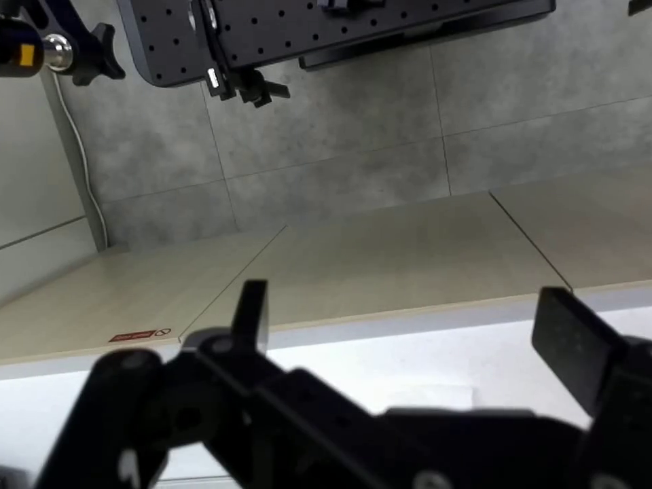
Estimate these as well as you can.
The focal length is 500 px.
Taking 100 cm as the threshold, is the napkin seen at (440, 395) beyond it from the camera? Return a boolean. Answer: false
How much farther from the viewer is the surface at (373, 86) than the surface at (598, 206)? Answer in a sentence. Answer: The surface at (373, 86) is 40.8 cm farther back.
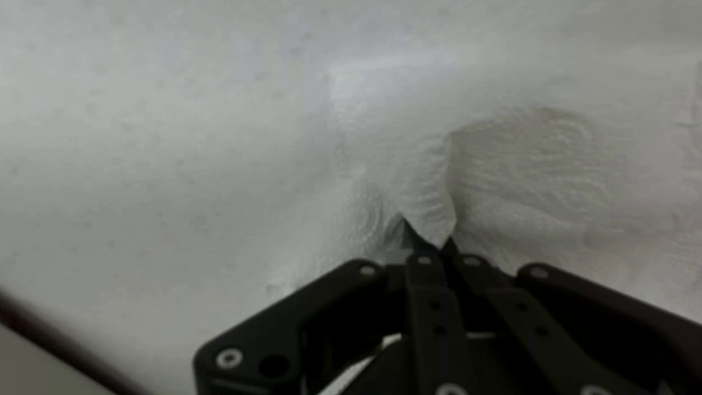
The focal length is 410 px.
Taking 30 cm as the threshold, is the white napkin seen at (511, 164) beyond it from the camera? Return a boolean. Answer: false
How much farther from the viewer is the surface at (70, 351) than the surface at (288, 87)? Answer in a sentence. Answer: The surface at (70, 351) is 12.7 cm farther back.
